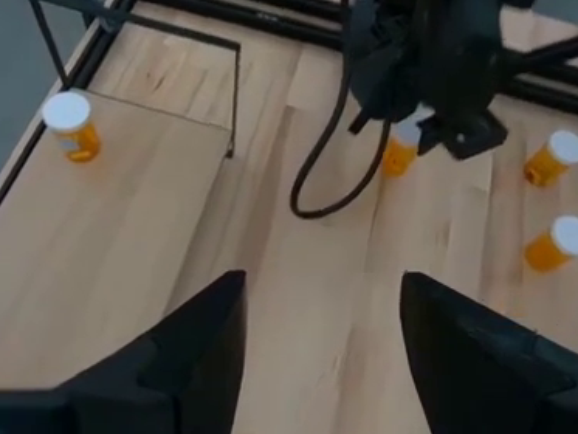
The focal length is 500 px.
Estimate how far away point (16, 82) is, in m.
1.63
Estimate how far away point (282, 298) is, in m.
0.54
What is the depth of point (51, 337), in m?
0.45
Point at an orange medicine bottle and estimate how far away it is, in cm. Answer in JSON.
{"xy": [68, 121], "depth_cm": 47.9}
